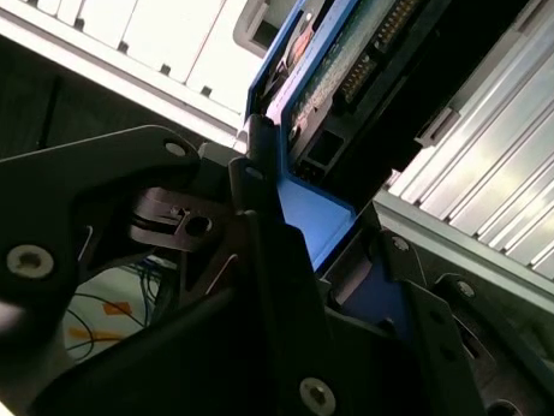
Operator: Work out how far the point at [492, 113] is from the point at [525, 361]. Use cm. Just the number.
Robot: 37.8
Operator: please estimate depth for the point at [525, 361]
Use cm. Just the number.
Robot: 10.6
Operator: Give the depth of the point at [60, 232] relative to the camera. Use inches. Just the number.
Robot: 2.9
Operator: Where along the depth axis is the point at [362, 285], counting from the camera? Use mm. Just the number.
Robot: 123
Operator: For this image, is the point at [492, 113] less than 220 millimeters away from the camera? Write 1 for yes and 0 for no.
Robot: 0
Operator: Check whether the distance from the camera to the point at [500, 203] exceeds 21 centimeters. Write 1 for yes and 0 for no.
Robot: 1
